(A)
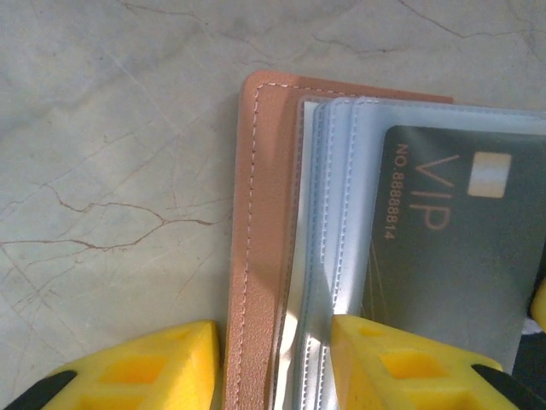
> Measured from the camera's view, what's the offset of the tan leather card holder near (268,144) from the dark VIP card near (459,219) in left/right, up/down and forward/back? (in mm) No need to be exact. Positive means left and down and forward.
47, -18, -3
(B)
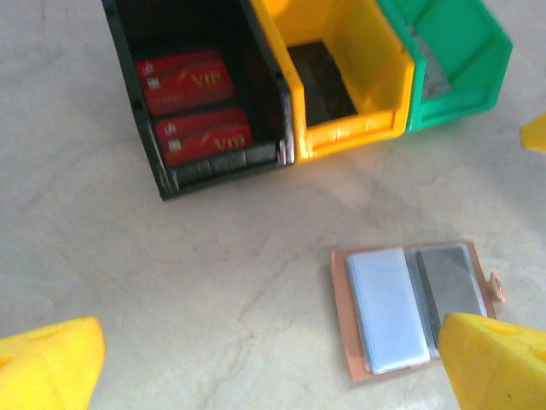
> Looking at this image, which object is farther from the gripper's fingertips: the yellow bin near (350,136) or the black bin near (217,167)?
yellow bin
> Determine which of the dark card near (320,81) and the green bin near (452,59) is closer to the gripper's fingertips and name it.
dark card
